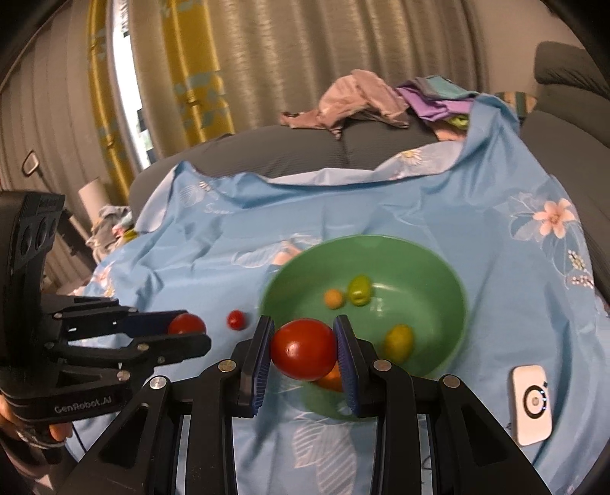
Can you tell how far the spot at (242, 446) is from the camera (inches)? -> Around 6.3 inches
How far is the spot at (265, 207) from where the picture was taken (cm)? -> Around 61.6 centimetres
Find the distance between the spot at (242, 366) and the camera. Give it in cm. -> Around 7.9 centimetres
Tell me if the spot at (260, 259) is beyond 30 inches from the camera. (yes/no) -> No
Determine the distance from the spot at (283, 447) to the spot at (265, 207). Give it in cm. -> Around 55.6 centimetres
